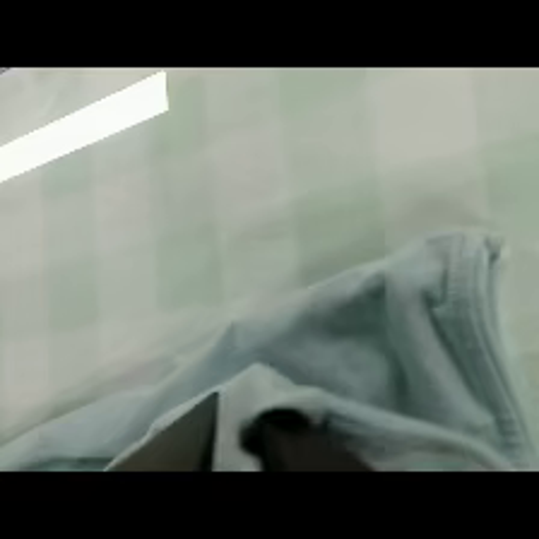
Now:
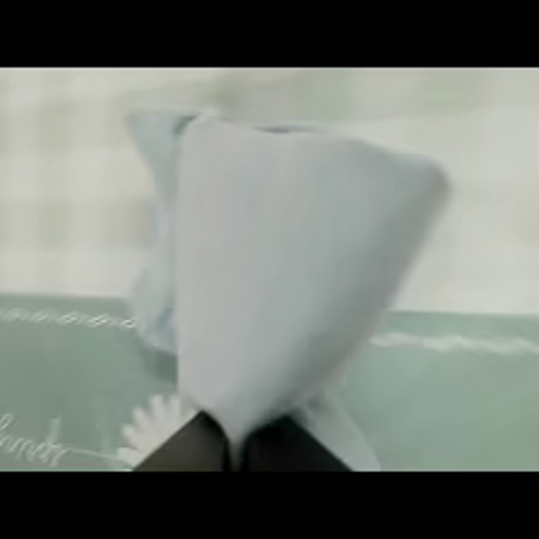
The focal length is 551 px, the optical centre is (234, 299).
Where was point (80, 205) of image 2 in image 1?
out of view
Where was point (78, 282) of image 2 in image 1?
out of view
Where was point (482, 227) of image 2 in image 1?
out of view
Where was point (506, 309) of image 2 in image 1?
out of view
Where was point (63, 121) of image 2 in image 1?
out of view
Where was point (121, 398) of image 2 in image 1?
out of view
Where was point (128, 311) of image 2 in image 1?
out of view
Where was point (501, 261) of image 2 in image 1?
out of view
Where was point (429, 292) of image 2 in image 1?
out of view
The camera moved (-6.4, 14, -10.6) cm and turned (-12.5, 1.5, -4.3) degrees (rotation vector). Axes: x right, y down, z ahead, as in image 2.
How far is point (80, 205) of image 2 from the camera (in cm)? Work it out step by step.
Match in image 1: out of view, so can't triangulate
Depth by eye ≈ 46.8 cm
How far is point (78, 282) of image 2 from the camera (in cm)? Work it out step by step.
Match in image 1: out of view, so can't triangulate
Depth by eye ≈ 47.7 cm
